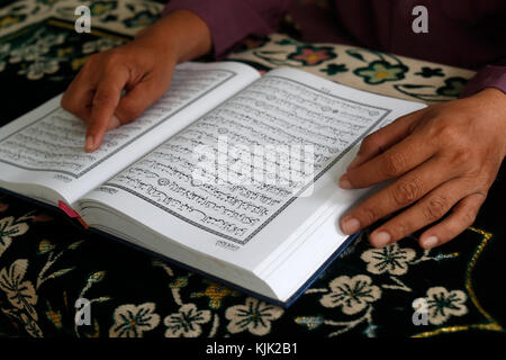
### What would a ruler say the white page at <253, 204> is, lengthwise?
(A) 12.6 cm
(B) 49.7 cm
(C) 25.0 cm
(D) 98.8 cm
C

